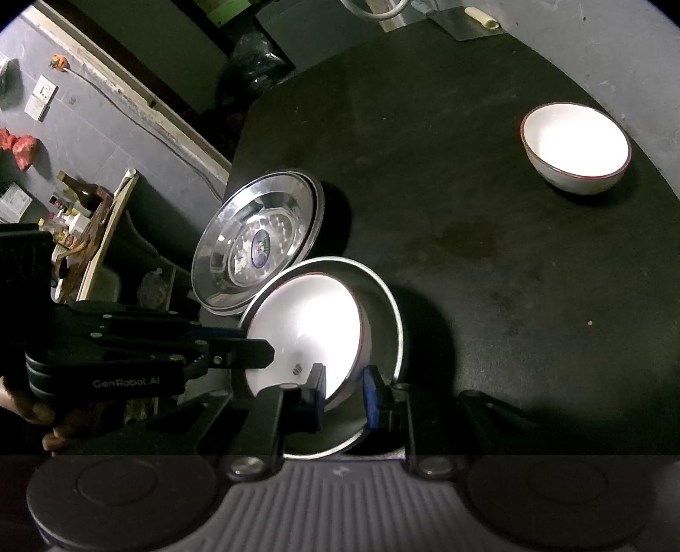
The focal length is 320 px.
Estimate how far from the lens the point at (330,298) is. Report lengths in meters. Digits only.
0.175
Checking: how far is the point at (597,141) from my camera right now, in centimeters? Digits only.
16.5
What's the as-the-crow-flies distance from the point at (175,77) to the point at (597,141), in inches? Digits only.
68.2
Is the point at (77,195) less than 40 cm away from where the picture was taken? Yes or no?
no
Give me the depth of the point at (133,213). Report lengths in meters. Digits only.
1.087
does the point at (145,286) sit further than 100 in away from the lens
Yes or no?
no
